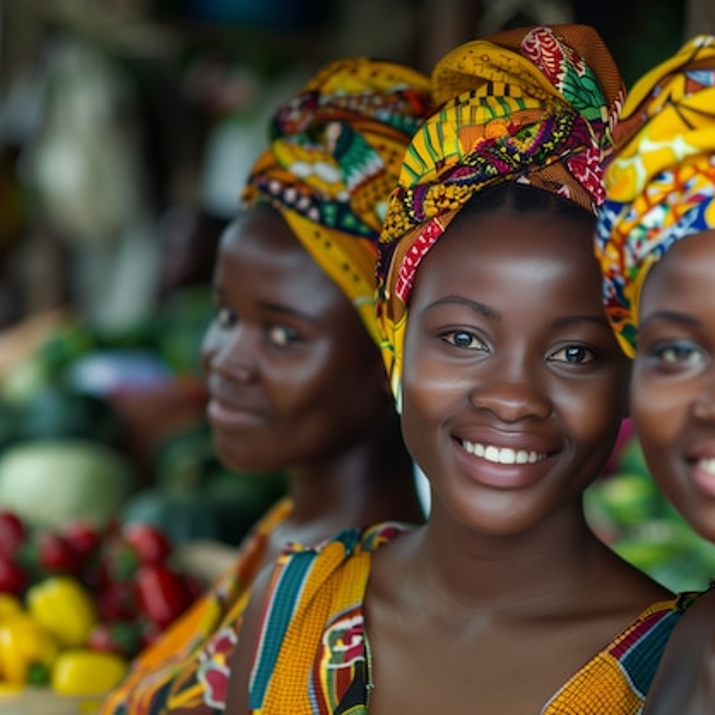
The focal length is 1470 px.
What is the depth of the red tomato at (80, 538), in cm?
429.7
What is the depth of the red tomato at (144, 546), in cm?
404.7
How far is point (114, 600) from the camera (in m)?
3.985
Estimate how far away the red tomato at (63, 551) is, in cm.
415.2
